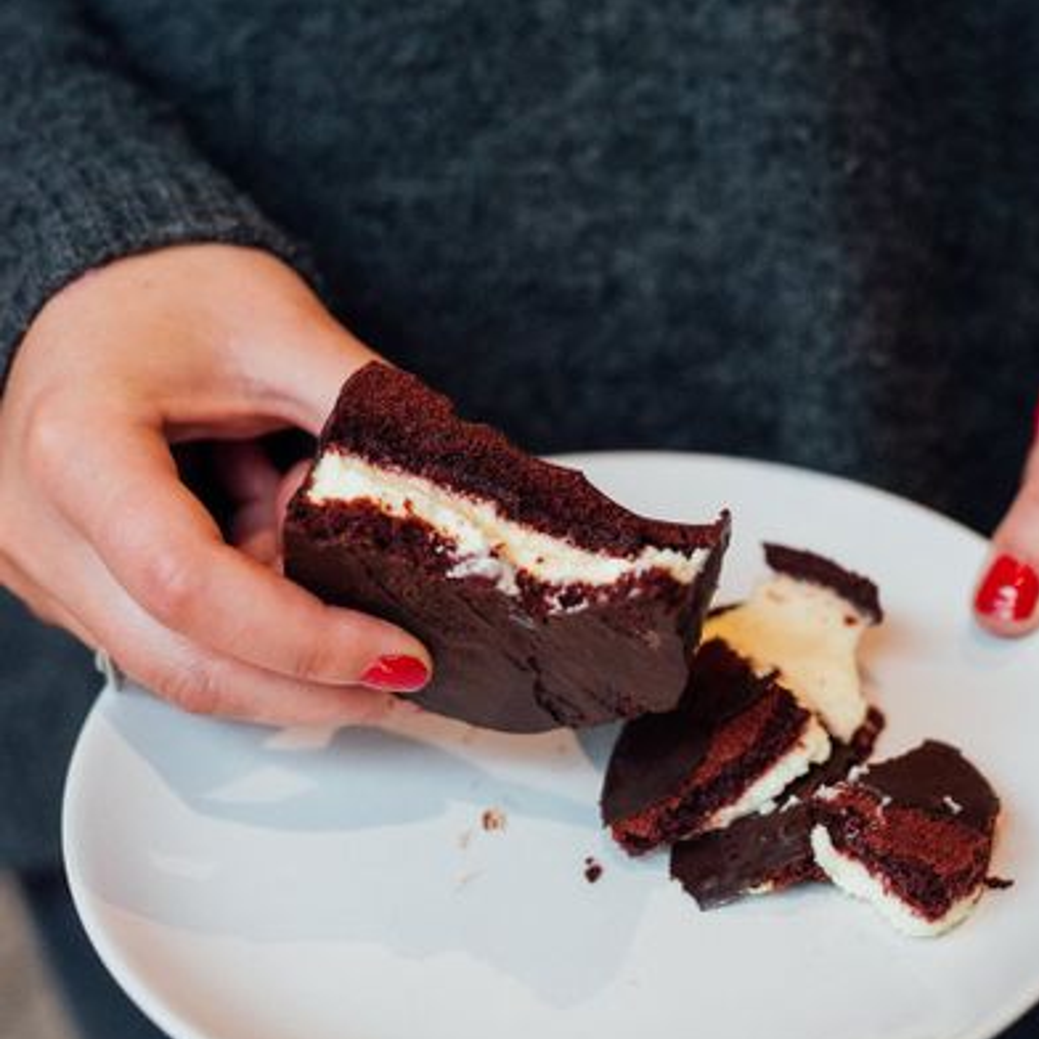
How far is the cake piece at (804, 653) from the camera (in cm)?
53.2
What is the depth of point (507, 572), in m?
0.49
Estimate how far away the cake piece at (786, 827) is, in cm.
49.0
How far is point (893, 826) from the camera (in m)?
0.48
